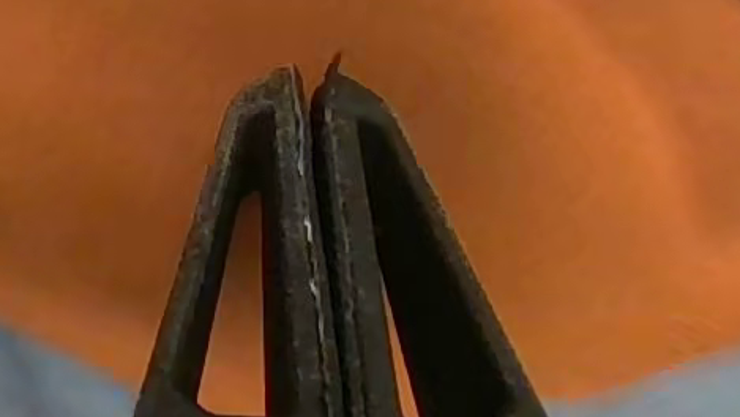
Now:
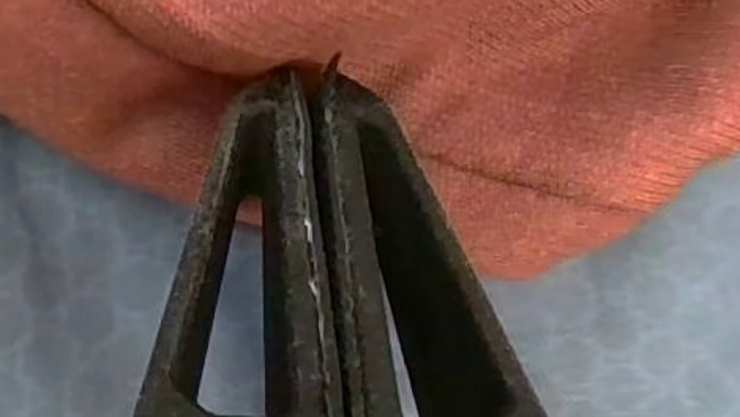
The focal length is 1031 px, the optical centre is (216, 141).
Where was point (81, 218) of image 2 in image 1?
[70, 369]
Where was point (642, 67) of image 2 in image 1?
[525, 251]
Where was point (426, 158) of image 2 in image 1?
hidden
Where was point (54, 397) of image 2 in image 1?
out of view
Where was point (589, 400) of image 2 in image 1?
out of view
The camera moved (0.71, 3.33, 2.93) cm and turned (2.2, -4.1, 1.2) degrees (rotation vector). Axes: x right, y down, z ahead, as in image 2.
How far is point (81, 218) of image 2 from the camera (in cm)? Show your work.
Same point in image 1: (70, 369)
Lens distortion: small
With the camera's turn undone = (70, 369) rotated by (-2.2, 4.1, -1.2) degrees = (149, 411)
Parallax in y = 411 - 218 = 193 px
Pixels from centre = 411 - 141 = 270 px
Depth = (focal length * move down - pixels from centre * move ahead) / parallax = (1031 * 3.33 - 270 * 2.93) / 193 = (3433.23 - 791.1) / 193 = 2642.13 / 193 = 13.7 cm
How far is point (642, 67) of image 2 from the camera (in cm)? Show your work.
Same point in image 1: (525, 251)
Lens distortion: small
With the camera's turn undone = (525, 251) rotated by (-2.2, 4.1, -1.2) degrees = (612, 287)
Parallax in y = 287 - 67 = 220 px
Pixels from centre = 287 - 141 = 146 px
Depth = (focal length * move down - pixels from centre * move ahead) / parallax = (1031 * 3.33 - 146 * 2.93) / 220 = (3433.23 - 427.78) / 220 = 3005.45 / 220 = 13.7 cm
